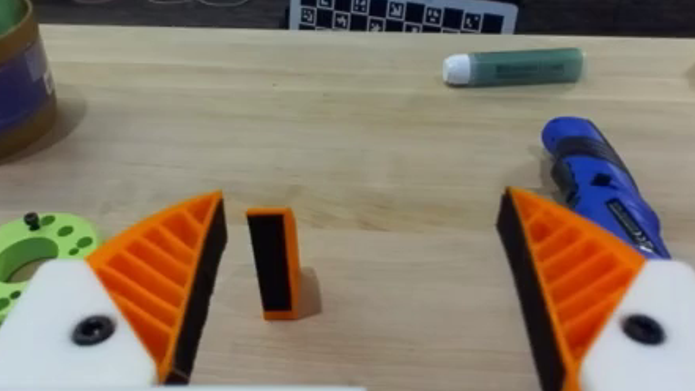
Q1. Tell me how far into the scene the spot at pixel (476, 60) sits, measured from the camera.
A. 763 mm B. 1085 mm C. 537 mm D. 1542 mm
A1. C

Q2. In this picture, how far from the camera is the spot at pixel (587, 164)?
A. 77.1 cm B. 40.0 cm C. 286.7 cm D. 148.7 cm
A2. B

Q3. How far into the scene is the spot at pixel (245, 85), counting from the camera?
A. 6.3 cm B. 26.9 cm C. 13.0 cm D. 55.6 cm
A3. D

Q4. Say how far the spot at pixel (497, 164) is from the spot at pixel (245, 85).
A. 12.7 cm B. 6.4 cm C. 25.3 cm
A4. C

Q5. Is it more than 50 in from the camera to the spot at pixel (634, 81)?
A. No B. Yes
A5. A

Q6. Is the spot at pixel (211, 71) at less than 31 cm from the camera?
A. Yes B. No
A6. B

